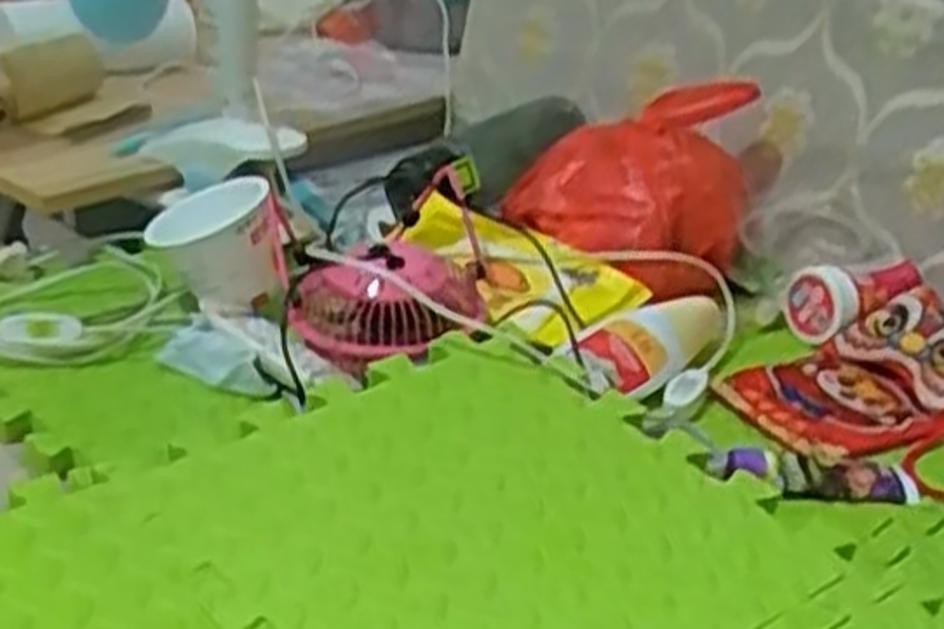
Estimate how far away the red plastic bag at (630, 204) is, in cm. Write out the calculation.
Opposite edges: (500, 207), (748, 205)
Physical span ≈ 18.6 cm
Apparent span = √((748 − 500)² + (207 − 205)²) = 248 px
Focal length ≈ 1250 px
Distance from the camera = focal length × physical span ÷ apparent span = 1250 × 18.6 ÷ 248 = 93.8 cm
